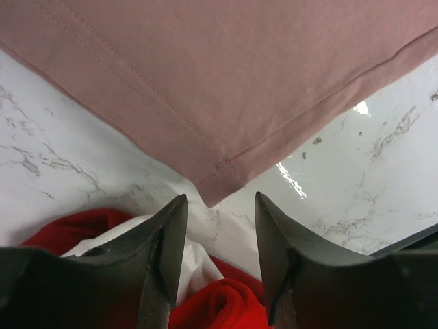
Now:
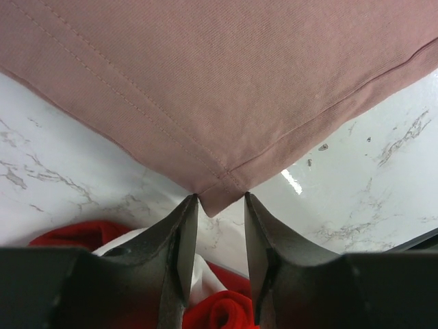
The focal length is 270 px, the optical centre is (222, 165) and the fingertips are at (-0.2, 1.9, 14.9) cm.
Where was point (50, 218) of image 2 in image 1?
[61, 205]
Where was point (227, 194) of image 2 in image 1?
[225, 184]
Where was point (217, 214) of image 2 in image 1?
[217, 205]
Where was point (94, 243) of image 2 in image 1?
[100, 230]
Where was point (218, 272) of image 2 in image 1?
[217, 262]
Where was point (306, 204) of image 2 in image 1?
[303, 197]
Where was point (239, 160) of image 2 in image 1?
[237, 150]
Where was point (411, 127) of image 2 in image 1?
[400, 123]
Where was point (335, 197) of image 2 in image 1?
[330, 191]
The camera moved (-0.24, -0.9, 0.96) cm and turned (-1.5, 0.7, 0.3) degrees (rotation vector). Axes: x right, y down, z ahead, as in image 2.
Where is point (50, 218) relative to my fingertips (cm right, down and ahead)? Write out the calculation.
Match in image 1: (61, 205)
Lens distortion: small
Corrected for the turn = (61, 205) rotated by (1.5, -0.7, -0.3) degrees = (57, 199)
Parallax in y = 199 − 218 = -19 px
Pixels from centre = 199 − 165 = 34 px
Depth = (focal length × move down − pixels from centre × move ahead) ÷ parallax = (270 × (-0.9) − 34 × 0.96) ÷ (-19) = (-243 − 32.64) ÷ (-19) = -275.64 ÷ (-19) = 14.5 cm
Right of the camera ≈ -9.4 cm
Down from the camera ≈ 2.9 cm
From the fingertips = (right, down, depth) − fingertips = (-9.4, 2.9, 14.5) − (-0.2, 1.9, 14.9) = (-9.2, 1.0, -0.4) cm
Would closing now pinch that exact spot? no
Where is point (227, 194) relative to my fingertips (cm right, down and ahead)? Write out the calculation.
Match in image 1: (225, 184)
Lens distortion: small
Corrected for the turn = (225, 184) rotated by (1.5, -0.7, -0.3) degrees = (222, 177)
Parallax in y = 177 − 194 = -17 px
Pixels from centre = 177 − 165 = 12 px
Depth = (focal length × move down − pixels from centre × move ahead) ÷ parallax = (270 × (-0.9) − 12 × 0.96) ÷ (-17) = (-243 − 11.52) ÷ (-17) = -254.52 ÷ (-17) = 15.0 cm
Right of the camera = (x − centre x) × depth ÷ focal length = (227 − 222) × 15.0 ÷ 270 = 0.3 cm
Down from the camera = (y − centre y) × depth ÷ focal length = (194 − 165) × 15.0 ÷ 270 = 1.6 cm
From the fingertips = (right, down, depth) − fingertips = (0.3, 1.6, 15.0) − (-0.2, 1.9, 14.9) = (0.5, -0.3, 0.1) cm
Would closing now pinch that exact spot? yes
